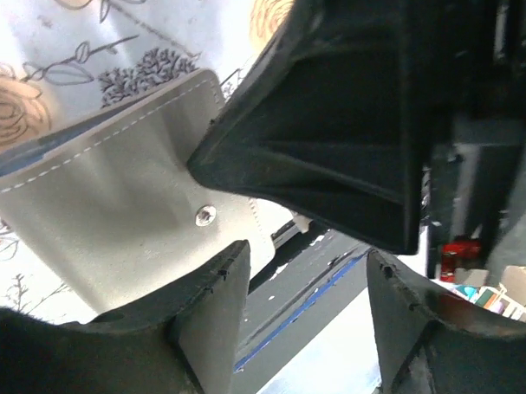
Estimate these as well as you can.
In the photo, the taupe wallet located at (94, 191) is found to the left of the gripper.
